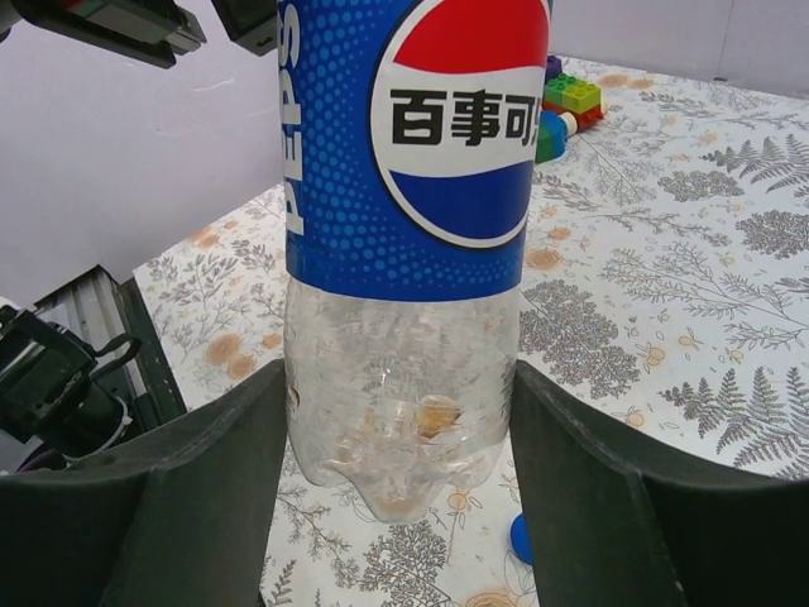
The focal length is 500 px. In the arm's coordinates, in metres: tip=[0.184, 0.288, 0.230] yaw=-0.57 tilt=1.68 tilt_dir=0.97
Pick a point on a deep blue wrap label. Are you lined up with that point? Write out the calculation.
Deep blue wrap label: at (411, 100)
Where the gripper would land if it went straight down: (400, 372)
Offset right in the image ≈ 0.024 m
Offset up in the image ≈ 0.001 m
Image right, in the arm's axes = (cos(yaw), sin(yaw)) = (cos(-0.57), sin(-0.57)) = (0.842, -0.540)
Image up, in the arm's axes = (-sin(yaw), cos(yaw)) = (0.540, 0.842)
Move = offset right × image right + offset up × image up = 0.024 × (0.842, -0.540) + 0.001 × (0.540, 0.842) = (0.021, -0.012) m
New position = tip + move = (0.184, 0.288) + (0.021, -0.012) = (0.205, 0.276) m
Length of the move = √(0.021² + (-0.012)²) = 0.024 m
Lined up (within 0.02 m)? 0.024 ≥ 0.02, so no
